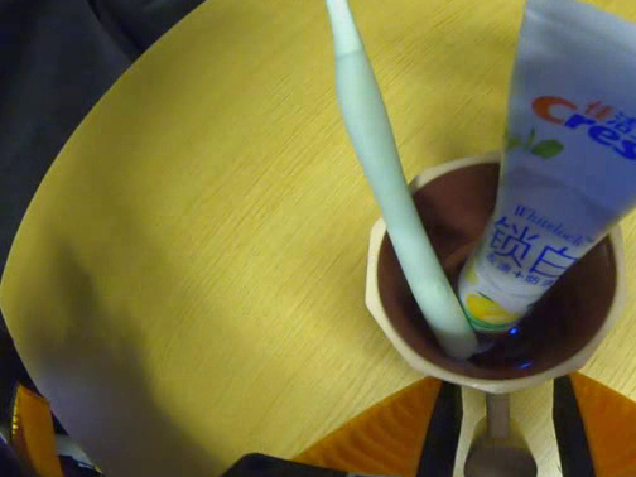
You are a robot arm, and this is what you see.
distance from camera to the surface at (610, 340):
0.166 meters
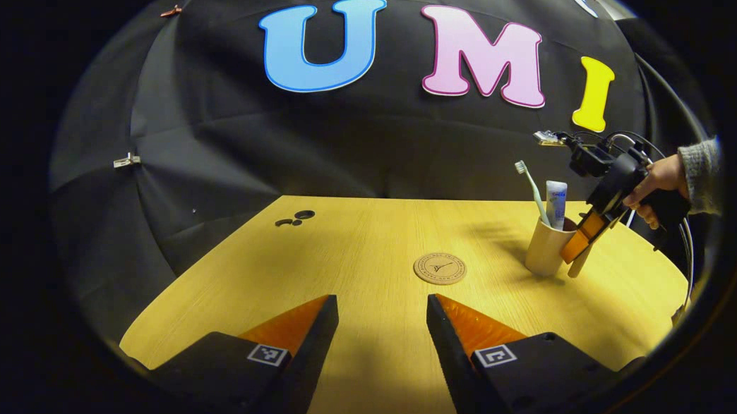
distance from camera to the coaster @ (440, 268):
0.346 meters
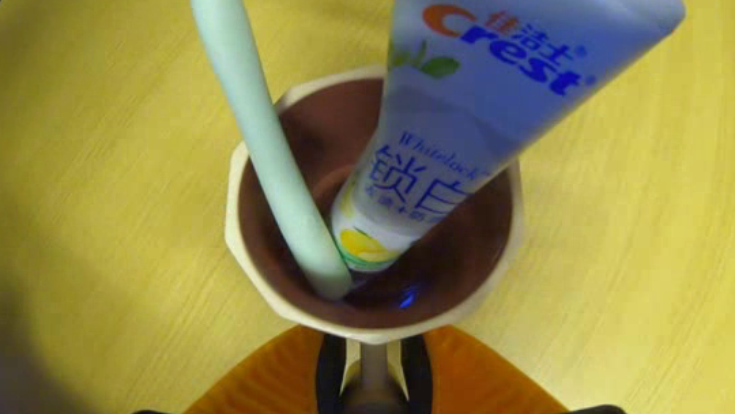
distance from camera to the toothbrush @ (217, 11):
0.078 meters
